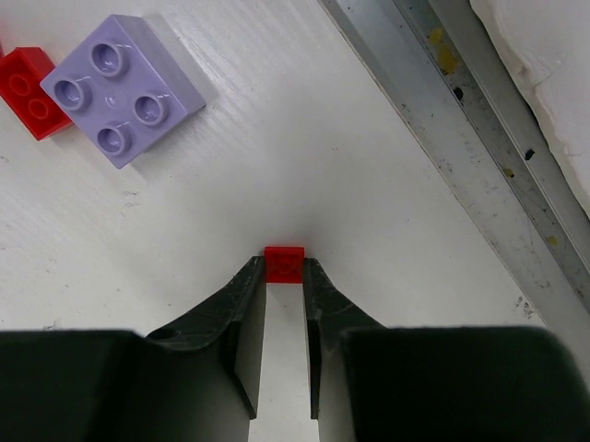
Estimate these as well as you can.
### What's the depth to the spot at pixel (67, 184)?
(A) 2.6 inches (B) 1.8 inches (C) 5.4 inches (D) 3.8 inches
C

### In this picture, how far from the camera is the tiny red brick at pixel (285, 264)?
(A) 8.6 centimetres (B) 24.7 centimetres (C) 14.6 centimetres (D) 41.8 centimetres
C

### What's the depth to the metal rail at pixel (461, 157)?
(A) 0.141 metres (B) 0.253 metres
A

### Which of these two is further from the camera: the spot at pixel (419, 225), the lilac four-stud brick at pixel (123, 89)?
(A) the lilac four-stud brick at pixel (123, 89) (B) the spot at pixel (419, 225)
B

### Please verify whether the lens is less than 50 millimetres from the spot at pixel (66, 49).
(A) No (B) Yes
A

